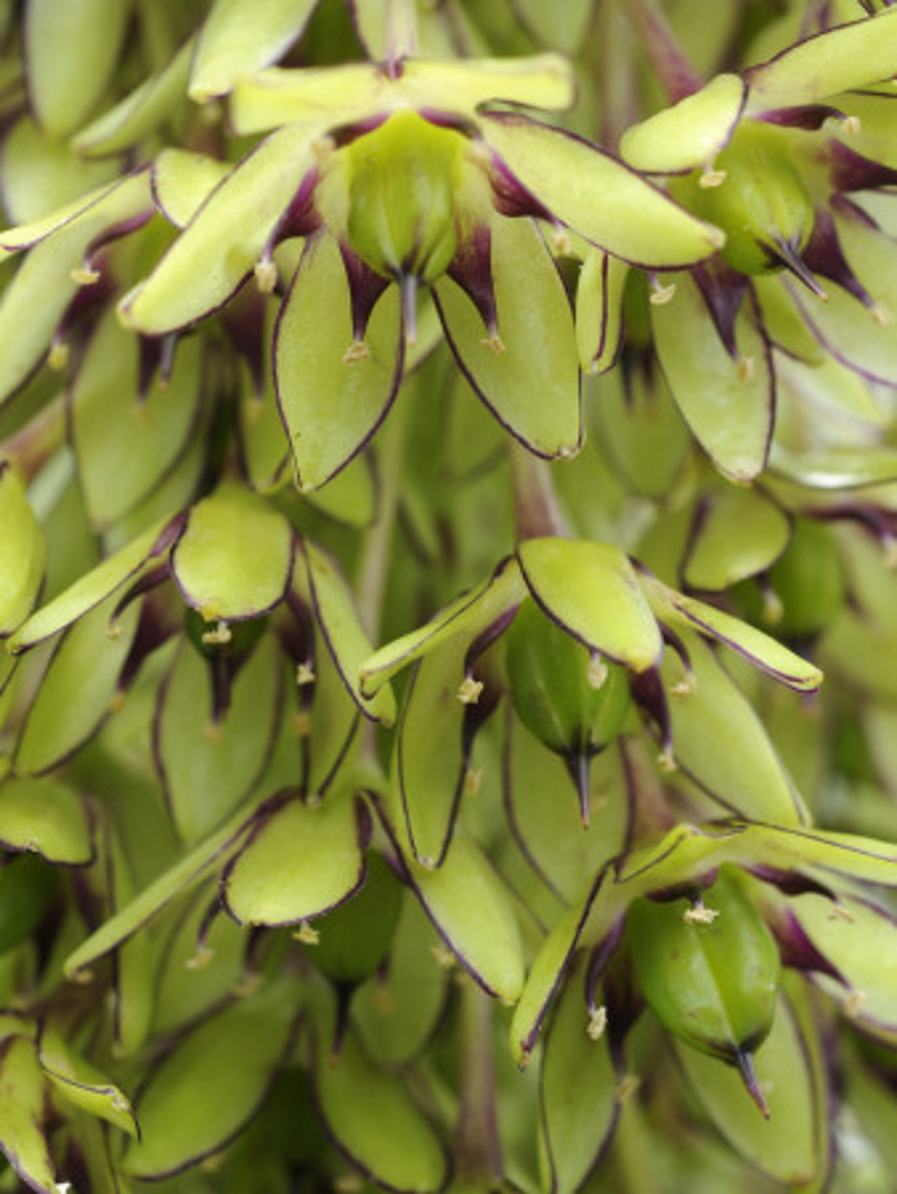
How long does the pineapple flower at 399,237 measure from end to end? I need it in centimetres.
2.8 cm.
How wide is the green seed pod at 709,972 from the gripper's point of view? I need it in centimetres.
0.7 cm.
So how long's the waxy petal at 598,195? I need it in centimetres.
1.2 cm.
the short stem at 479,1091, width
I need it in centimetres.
0.2 cm.
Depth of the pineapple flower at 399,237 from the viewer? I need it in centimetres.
14.4 cm.
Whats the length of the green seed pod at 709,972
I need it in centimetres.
1.2 cm.
